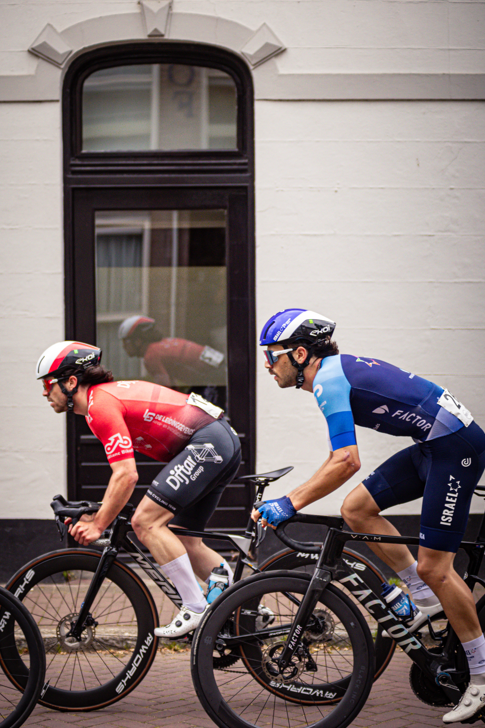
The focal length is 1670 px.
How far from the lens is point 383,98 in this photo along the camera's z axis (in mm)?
15320

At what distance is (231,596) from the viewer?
7642 millimetres

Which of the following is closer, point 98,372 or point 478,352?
point 98,372

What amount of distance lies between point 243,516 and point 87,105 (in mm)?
4293

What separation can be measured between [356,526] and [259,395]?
700 cm

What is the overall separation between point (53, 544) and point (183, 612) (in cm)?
649

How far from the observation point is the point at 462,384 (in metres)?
15.4

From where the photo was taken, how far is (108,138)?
1634cm

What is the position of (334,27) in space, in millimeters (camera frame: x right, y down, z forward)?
(849, -3095, 15363)

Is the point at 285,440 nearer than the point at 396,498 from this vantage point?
No

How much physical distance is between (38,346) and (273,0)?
3842mm

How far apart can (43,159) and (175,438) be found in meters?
6.55

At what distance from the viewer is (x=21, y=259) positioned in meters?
15.3

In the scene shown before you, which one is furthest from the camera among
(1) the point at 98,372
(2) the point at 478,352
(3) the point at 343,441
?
(2) the point at 478,352

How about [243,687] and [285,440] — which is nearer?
[243,687]

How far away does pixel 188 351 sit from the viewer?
53.4ft

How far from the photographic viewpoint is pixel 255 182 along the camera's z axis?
15534mm

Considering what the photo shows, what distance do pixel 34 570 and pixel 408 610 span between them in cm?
196

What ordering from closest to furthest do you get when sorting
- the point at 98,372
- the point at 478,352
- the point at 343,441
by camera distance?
the point at 343,441 < the point at 98,372 < the point at 478,352

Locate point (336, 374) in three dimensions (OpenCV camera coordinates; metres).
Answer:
(0.45, 0.05, 7.91)

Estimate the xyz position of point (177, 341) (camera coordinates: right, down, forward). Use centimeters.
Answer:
(-64, -22, 1631)

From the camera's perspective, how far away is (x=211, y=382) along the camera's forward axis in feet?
53.3

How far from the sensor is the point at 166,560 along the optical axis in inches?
350
